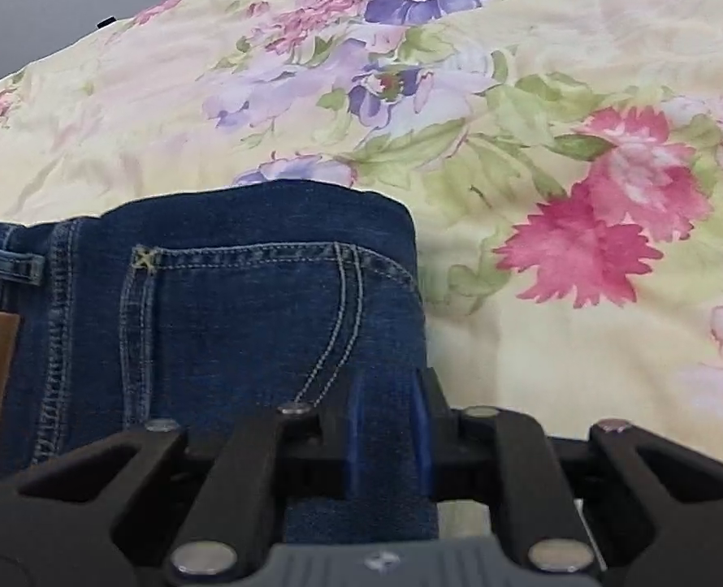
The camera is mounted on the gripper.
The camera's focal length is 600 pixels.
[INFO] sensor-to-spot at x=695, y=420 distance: 18 cm
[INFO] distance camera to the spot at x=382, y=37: 40 cm
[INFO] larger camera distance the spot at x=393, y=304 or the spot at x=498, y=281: the spot at x=498, y=281
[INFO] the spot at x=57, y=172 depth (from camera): 48 cm
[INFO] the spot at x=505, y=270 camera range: 25 cm
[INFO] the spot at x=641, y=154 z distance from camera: 24 cm
